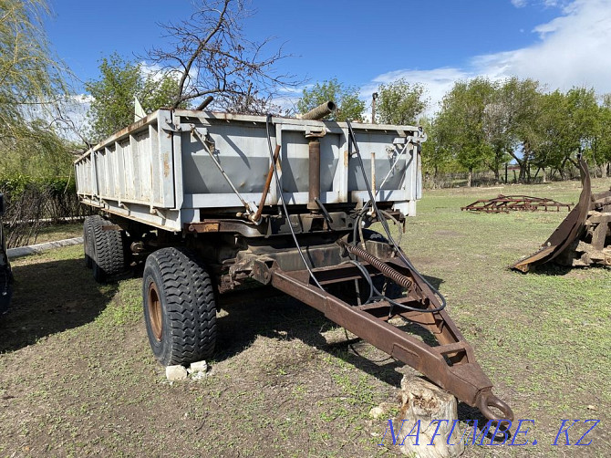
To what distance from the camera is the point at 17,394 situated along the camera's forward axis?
343 cm

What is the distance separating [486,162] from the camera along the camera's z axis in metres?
44.4

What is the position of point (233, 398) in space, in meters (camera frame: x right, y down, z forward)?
(-0.55, 1.28, 3.30)

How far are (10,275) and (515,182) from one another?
48.2 m

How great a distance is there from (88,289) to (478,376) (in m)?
5.93

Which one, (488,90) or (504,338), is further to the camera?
(488,90)

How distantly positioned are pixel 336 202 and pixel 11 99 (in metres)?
10.9

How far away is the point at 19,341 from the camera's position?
4.52 m

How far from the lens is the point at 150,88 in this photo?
51.6 feet

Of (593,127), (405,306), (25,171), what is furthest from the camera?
(593,127)

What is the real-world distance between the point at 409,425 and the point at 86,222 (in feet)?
23.7

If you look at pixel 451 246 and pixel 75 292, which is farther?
pixel 451 246

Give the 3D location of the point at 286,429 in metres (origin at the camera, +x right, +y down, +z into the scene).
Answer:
(-0.12, 1.33, 2.89)

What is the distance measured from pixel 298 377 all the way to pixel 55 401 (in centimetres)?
188

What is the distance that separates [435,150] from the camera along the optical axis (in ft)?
150

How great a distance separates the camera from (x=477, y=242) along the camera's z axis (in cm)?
1002

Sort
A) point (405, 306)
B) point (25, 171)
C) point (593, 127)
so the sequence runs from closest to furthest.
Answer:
point (405, 306)
point (25, 171)
point (593, 127)

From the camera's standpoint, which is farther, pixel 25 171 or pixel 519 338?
pixel 25 171

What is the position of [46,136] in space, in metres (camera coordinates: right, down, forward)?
(-7.30, -2.61, 12.22)

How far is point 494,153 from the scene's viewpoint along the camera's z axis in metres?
43.1

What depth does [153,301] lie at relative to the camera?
425 centimetres

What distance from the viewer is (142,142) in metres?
3.81

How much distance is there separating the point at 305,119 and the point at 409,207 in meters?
1.55
